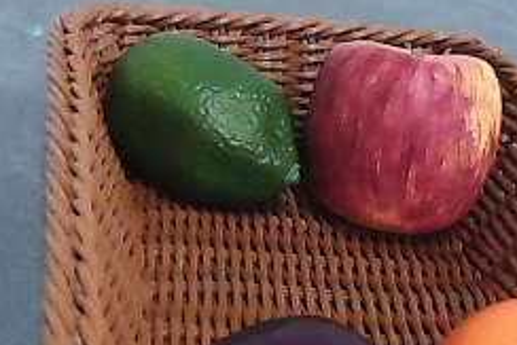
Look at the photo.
The green lime — real length, in centimeters? Reply in plain English. Answer: That's around 8.0 cm.
Give me the width of the green lime, please. Use centimeters. Reply in plain English. Answer: 5.6 cm or so.
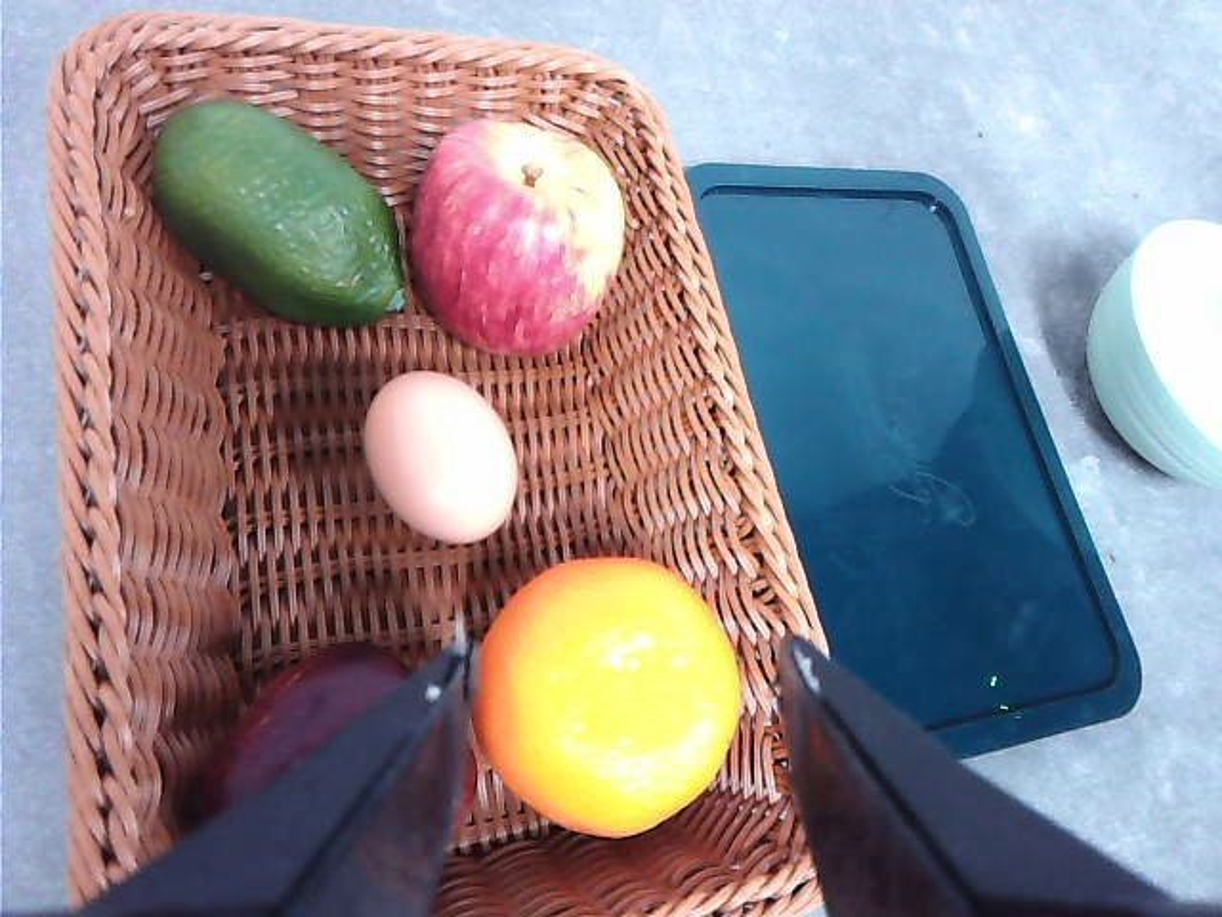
Give me the width of the green oval fruit, please. Use centimeters. Reply in plain English. Answer: 5.3 cm or so.
